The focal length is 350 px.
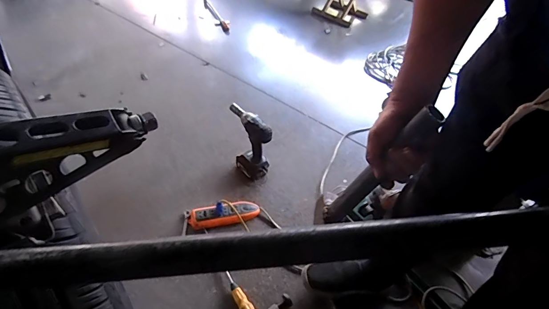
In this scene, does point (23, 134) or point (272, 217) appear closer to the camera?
point (23, 134)

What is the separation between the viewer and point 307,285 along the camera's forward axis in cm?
95.5

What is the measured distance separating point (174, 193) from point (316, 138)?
0.630 m

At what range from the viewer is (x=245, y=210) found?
1171 millimetres

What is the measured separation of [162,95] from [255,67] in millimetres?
578

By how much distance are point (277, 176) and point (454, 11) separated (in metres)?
0.941

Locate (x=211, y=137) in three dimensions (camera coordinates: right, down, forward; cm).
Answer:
(-25.3, -6.9, 141.0)

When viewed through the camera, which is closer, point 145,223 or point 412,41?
point 412,41

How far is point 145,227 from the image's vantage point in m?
1.137

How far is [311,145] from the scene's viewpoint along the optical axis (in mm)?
1463

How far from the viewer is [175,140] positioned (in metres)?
1.373

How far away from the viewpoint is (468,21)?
1.491 feet

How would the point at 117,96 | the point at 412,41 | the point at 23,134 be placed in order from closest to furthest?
the point at 23,134 → the point at 412,41 → the point at 117,96

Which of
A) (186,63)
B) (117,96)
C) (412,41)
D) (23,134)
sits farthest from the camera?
(186,63)

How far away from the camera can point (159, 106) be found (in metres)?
1.592

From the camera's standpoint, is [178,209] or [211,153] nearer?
[178,209]

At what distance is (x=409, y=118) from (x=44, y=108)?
1.553 metres

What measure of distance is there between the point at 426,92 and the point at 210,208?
0.831 metres

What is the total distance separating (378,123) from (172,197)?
906 mm

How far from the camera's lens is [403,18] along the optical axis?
8.644 ft

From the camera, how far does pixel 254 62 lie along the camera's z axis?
2.041 meters

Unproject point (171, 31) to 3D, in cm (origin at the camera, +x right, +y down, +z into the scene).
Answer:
(-64.1, -76.2, 215.5)

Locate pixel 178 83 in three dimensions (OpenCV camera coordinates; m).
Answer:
(-0.477, -0.355, 1.729)
